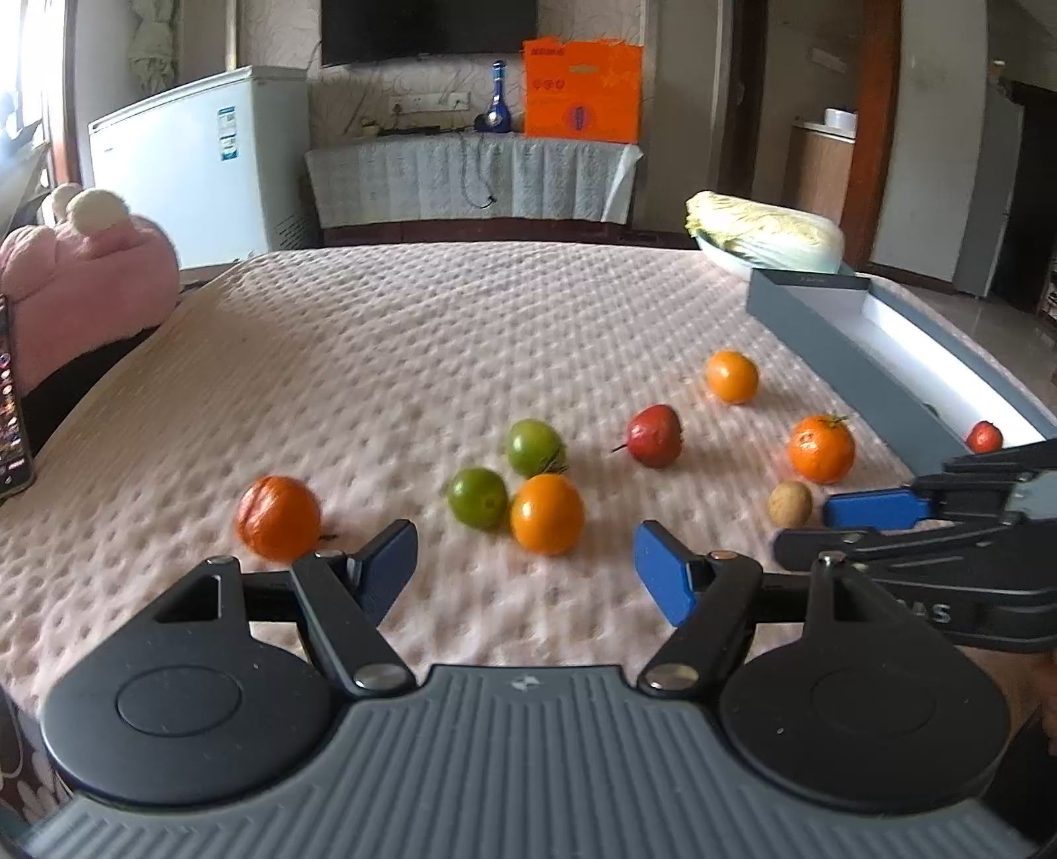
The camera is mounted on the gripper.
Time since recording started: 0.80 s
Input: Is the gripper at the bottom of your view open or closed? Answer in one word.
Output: Open
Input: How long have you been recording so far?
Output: I have been recording for 0.80 s.
Input: Planning a pinch grasp on the orange near (547, 513): how wide is it in centimetres? A rough figure will do. Tell me briefly.
Output: 3 centimetres or so.
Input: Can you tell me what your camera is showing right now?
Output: Small orange, green and red fruits are scattered on a pale quilted cloth in front of a gripper, with a grey box and a cabbage to the right and a room with a freezer and a TV behind.
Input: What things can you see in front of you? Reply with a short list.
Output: Small fruits, cabbage, grey box, freezer, TV, orange bag
Input: Can you estimate how wide the red fruit near (654, 436) actually is in centimetres? A rough figure will do. Tell me briefly.
Output: Approximately 3 centimetres.
